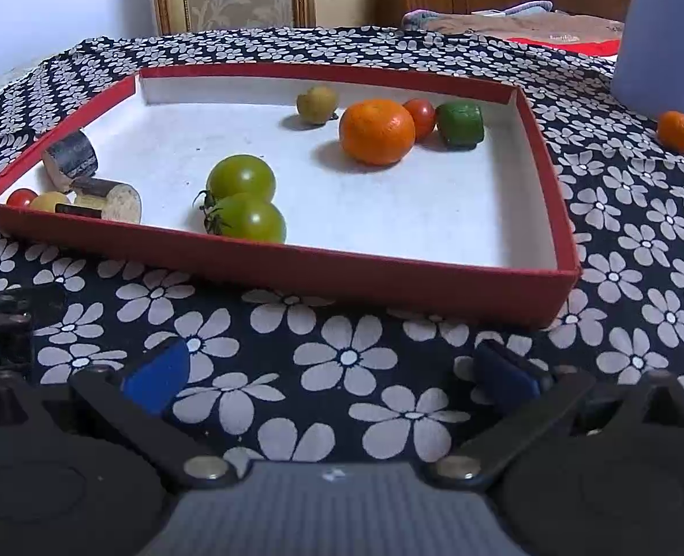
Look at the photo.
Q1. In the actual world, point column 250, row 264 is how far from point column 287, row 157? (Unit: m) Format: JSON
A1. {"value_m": 0.114}

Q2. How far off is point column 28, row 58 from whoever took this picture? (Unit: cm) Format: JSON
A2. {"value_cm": 72.7}

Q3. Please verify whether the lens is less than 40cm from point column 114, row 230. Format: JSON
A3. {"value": true}

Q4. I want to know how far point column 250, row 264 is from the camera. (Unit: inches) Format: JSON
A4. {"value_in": 6.7}

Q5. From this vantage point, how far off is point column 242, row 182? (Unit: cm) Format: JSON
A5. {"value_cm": 19.7}

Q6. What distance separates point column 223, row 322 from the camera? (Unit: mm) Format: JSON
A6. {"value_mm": 174}

